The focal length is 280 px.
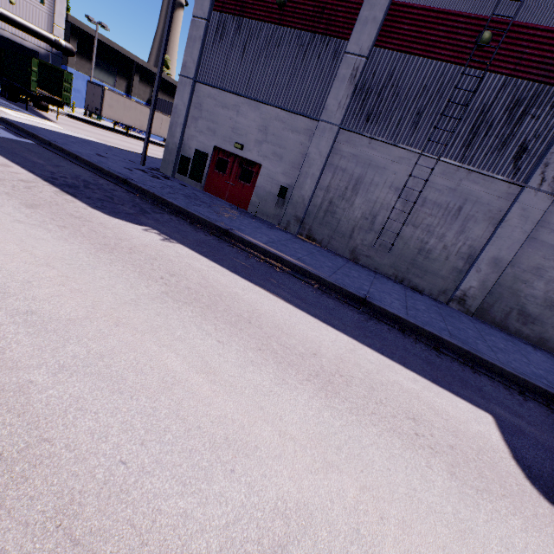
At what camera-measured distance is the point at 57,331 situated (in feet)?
10.9

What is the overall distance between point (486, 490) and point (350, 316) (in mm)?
4066

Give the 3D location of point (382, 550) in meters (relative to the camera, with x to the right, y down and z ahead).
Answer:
(0.93, 2.41, 2.45)

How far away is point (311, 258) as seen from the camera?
10094 millimetres

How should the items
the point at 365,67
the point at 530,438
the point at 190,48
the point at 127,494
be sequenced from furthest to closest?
the point at 190,48 → the point at 365,67 → the point at 530,438 → the point at 127,494

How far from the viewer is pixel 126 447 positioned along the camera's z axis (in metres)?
2.45

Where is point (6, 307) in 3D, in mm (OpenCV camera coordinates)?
(-3296, 374, 3375)

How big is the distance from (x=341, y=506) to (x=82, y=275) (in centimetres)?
479

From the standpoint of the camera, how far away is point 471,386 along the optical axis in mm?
5992

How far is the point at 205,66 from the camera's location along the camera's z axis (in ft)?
45.0

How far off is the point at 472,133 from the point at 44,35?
1490 inches

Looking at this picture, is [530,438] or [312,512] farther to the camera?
[530,438]

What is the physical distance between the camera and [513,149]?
9688 mm

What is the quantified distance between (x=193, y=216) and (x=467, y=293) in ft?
35.7

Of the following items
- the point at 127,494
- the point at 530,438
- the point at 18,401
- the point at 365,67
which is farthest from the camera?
the point at 365,67

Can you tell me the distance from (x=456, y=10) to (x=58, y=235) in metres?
14.1

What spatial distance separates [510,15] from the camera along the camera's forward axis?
9.12m

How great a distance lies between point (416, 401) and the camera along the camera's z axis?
187 inches

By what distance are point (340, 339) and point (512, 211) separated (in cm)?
892

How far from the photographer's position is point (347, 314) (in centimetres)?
716

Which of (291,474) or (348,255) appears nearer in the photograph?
(291,474)

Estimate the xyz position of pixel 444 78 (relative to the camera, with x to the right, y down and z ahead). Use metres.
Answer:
(6.10, -7.24, 10.09)

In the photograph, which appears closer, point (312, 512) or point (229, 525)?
point (229, 525)
